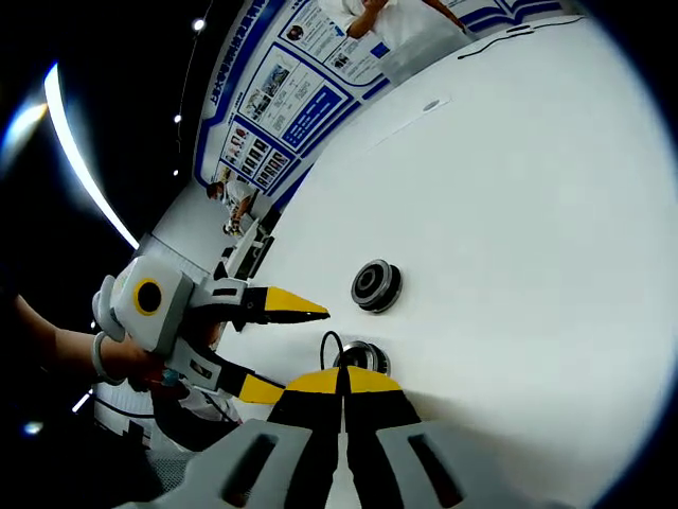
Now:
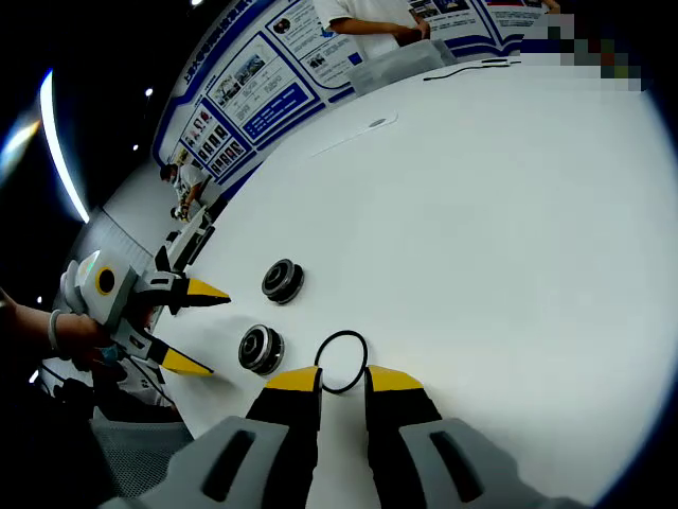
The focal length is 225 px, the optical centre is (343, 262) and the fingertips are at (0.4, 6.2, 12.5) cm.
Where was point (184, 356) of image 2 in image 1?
[274, 385]
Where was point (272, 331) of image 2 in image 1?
[374, 347]
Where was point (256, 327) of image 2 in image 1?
[354, 344]
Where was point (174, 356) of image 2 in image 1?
[257, 385]
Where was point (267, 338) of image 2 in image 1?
[371, 357]
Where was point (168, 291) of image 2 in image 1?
[238, 305]
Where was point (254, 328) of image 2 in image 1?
[351, 345]
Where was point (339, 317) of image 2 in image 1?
[446, 325]
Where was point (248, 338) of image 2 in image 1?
[344, 360]
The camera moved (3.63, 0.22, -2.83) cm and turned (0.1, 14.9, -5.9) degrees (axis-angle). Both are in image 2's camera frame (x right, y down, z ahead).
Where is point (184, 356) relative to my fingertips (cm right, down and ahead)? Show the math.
Match in image 1: (274, 385)
Lens distortion: too large to triangulate
Depth ≈ 15.1 cm
Right of the camera ≈ -14.2 cm
Down from the camera ≈ 8.5 cm
Offset = (right, down, depth) − fingertips = (-14.2, 8.5, 15.1) − (0.4, 6.2, 12.5) = (-14.6, 2.3, 2.6) cm
Between the fingers? no
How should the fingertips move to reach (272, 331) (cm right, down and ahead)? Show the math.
Match in image 1: (374, 347)
Lens distortion: too large to triangulate
Depth ≈ 17.7 cm
Right of the camera ≈ -5.9 cm
Down from the camera ≈ 5.8 cm
Offset = (right, down, depth) − fingertips = (-5.9, 5.8, 17.7) − (0.4, 6.2, 12.5) = (-6.3, -0.4, 5.2) cm
Between the fingers? no
